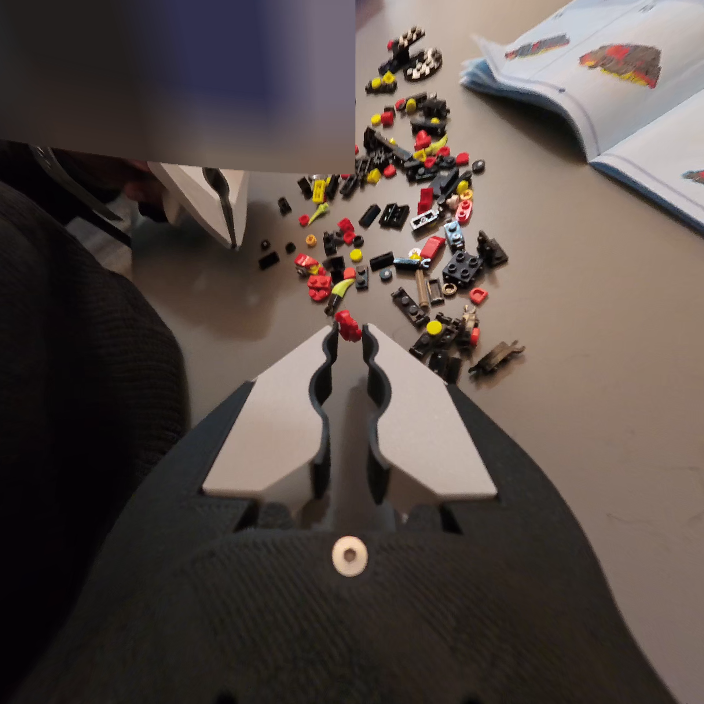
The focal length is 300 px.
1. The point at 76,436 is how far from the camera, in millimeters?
around 157 mm
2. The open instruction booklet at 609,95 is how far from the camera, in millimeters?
around 160 mm
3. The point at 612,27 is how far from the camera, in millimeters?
around 173 mm
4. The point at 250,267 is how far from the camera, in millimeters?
around 236 mm
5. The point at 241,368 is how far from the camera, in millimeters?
around 204 mm
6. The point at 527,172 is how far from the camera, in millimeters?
around 181 mm
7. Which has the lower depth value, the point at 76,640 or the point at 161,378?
the point at 76,640
